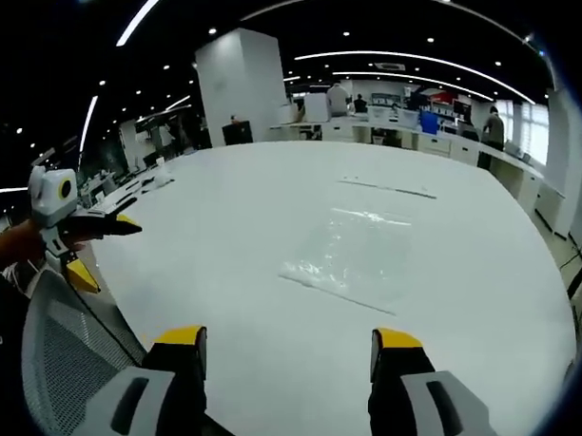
Q1. Can you see whether the surface at 164,225 or the surface at 229,162 is farther from the camera?
A1. The surface at 229,162

Q2. Is the surface at 455,277 nearer the camera than the surface at 309,97 is? Reply YES or NO.
A2. YES

Q3. Please compute the straight-line distance between the surface at 384,334 and the surface at 309,97.
A3. 96.8 inches

Q4. Taking depth into account, what's the distance between the surface at 164,225 and the surface at 455,277?
A4. 24.8 inches

